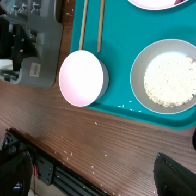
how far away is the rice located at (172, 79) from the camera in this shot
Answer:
30.8 centimetres
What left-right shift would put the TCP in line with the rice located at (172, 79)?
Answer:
14.0 centimetres right
